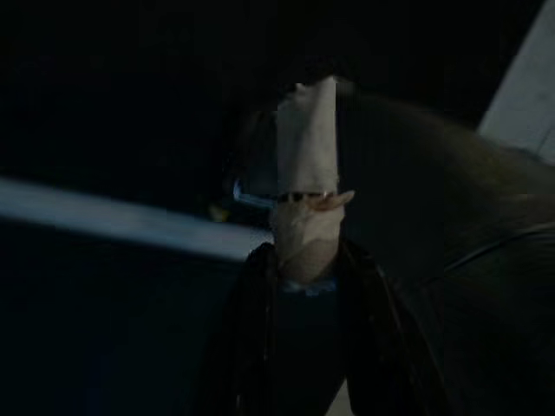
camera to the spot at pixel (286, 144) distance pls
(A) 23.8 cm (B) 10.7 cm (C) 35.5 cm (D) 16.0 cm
B
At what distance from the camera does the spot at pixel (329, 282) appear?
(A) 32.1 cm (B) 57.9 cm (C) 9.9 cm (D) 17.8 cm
C
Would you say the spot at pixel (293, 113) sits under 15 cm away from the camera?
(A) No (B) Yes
B
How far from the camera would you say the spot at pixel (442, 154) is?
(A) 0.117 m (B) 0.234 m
A
